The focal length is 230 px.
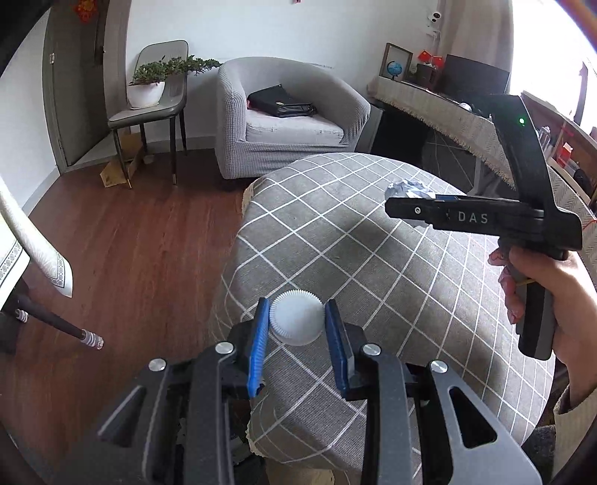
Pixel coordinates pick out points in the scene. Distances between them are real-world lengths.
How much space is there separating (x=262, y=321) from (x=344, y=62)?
5.622 feet

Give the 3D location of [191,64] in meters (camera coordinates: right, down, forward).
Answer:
(-0.568, -0.986, 0.842)

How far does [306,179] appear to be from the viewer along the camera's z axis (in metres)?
0.266

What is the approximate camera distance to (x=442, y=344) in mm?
145

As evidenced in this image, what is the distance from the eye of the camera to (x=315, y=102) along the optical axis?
1120 mm

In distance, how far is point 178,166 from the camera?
1.228 m

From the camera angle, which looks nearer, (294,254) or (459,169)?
(294,254)

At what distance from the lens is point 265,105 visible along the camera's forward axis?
101.0cm

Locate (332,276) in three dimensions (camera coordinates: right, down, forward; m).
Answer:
(0.028, 0.023, 0.179)

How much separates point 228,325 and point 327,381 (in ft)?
0.332

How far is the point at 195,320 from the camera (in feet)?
2.093

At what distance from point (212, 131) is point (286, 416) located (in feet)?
5.339

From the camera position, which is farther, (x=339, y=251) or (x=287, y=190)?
(x=287, y=190)

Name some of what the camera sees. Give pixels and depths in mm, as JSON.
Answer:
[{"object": "potted plant", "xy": [149, 90], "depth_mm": 767}, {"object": "grey armchair", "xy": [287, 119], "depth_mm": 960}, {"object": "paper ball", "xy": [408, 190], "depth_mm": 195}, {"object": "white fluted paper cup", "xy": [297, 318], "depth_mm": 117}, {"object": "fringed cloth", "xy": [447, 112], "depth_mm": 801}, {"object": "grey checked cloth", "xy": [372, 261], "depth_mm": 196}]

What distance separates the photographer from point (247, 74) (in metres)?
1.009

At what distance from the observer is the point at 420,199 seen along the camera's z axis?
0.161 metres

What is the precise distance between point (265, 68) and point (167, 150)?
0.869 metres

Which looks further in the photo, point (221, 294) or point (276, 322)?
point (221, 294)
